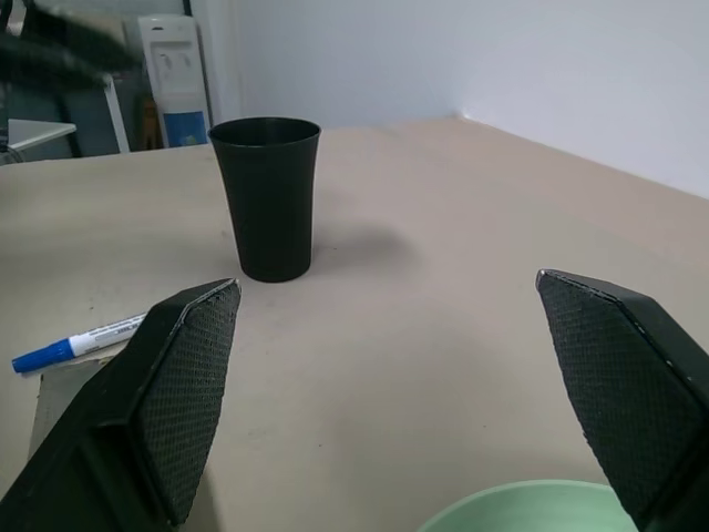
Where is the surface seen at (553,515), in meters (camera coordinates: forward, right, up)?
(0.172, 0.080, -0.098)

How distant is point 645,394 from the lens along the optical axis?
0.217 feet

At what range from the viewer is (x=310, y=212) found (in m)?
0.345

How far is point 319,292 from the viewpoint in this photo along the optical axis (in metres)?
0.335

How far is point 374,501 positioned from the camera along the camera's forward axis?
19.3 centimetres

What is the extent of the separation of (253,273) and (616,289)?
0.971 feet

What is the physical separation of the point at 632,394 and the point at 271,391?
0.207 m

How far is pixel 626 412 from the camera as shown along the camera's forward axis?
0.071 meters

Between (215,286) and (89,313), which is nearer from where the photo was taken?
(215,286)

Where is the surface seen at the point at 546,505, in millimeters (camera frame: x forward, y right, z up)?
(174, 78, -95)

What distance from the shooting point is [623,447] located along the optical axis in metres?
0.071

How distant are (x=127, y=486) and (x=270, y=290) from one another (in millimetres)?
279

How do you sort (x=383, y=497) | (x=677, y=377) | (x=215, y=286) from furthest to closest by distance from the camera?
(x=383, y=497) → (x=215, y=286) → (x=677, y=377)

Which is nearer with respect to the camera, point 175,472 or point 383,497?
point 175,472

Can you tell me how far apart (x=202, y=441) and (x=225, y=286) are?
1.24 inches

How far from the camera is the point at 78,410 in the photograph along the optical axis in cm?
5.8

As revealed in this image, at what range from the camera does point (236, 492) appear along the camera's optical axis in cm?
19.7

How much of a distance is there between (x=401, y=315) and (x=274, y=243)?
0.109 m

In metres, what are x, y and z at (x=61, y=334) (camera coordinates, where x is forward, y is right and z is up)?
(0.292, -0.194, -0.045)

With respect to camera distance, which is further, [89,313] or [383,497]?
[89,313]

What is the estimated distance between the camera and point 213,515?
18.8 cm

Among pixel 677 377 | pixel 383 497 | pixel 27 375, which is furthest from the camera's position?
pixel 27 375

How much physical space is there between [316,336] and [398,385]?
2.61 inches
